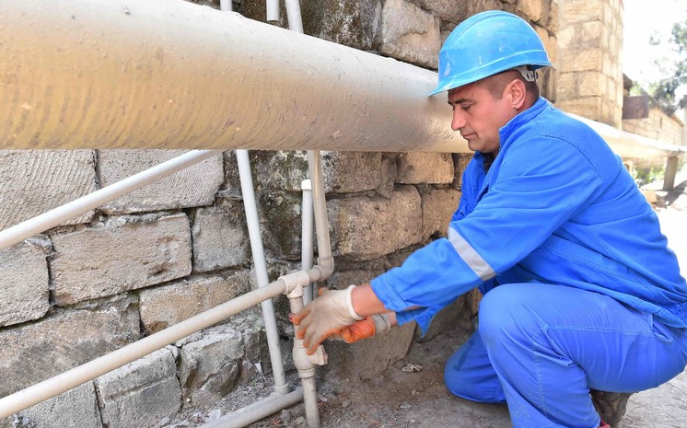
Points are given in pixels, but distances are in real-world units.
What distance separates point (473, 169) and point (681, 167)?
1960cm

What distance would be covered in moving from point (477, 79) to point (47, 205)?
1.35 meters

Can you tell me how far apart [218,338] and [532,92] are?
1398mm

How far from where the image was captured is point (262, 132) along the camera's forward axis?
122 cm

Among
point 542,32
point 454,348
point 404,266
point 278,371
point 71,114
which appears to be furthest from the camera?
point 542,32

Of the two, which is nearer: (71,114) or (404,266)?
(71,114)

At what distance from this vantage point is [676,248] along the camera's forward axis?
5177 mm

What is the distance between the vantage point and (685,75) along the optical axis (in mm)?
14575

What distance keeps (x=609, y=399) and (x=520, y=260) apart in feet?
2.08

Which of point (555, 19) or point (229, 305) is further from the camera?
point (555, 19)

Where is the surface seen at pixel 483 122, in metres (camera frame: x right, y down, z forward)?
(0.43, -0.28, 1.78)

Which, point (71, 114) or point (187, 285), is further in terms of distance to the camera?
point (187, 285)

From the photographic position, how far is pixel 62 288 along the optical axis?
5.92ft

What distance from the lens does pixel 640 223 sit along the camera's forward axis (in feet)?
5.77

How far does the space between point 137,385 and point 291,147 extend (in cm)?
107

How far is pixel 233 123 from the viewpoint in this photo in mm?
1141

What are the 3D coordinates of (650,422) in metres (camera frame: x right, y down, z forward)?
(1.11, 0.75, 2.08)

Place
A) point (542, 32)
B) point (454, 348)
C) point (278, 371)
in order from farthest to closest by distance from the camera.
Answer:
point (542, 32)
point (454, 348)
point (278, 371)

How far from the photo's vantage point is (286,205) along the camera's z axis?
2.25 metres

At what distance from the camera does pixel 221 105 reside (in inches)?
42.3

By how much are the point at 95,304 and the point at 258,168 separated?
2.58 feet

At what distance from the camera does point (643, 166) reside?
41.9 ft

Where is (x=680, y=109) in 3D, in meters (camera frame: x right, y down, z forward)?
(10.55, -3.26, 18.16)
